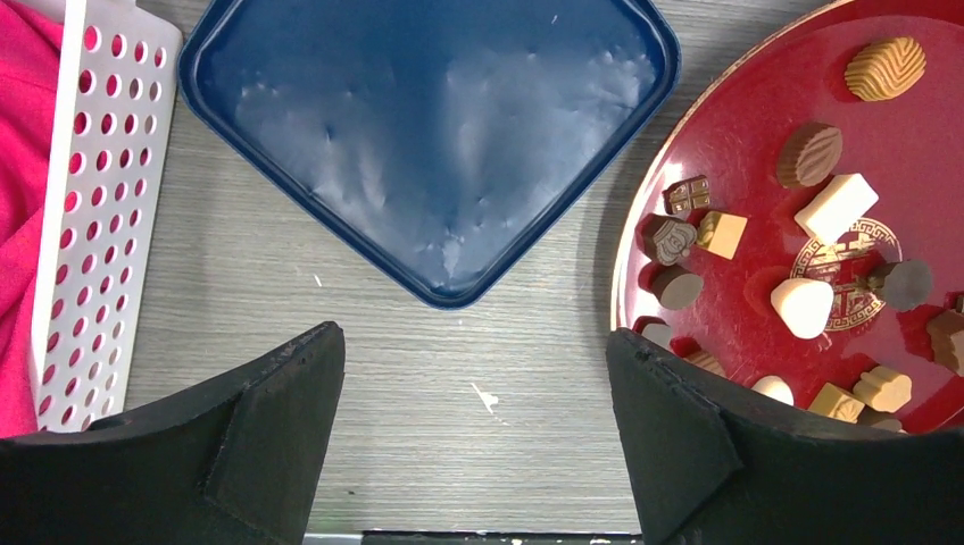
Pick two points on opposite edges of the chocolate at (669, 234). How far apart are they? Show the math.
Physical size ≈ 2.4 cm
Opposite edges: (657, 260), (677, 220)
Size in pixels = √((677 - 657)² + (260 - 220)²) = 45 px
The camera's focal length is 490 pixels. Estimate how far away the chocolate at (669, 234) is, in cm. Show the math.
Depth = focal length × physical size / size in pixels = 490 × 2.4 / 45 = 26.1 cm
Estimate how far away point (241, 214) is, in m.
0.26
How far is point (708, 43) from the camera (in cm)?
25.2
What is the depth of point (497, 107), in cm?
25.1
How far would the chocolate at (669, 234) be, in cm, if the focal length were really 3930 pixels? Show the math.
Depth = focal length × physical size / size in pixels = 3930 × 2.4 / 45 = 209.6 cm
